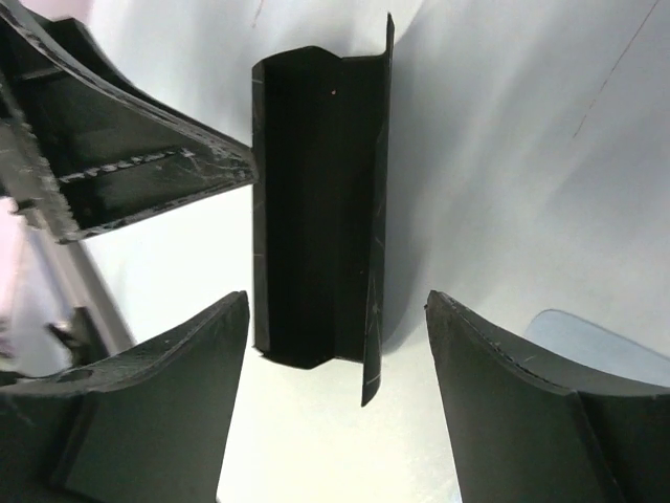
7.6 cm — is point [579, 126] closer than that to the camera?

No.

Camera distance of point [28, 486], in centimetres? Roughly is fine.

Approx. 5 cm.

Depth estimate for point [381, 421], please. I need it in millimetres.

Approx. 223 mm.

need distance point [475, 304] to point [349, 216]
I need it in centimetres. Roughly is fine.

Approx. 8 cm.

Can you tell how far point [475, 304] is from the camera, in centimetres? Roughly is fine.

Approx. 19 cm.

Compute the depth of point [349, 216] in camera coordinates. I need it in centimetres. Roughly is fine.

Approx. 22 cm.

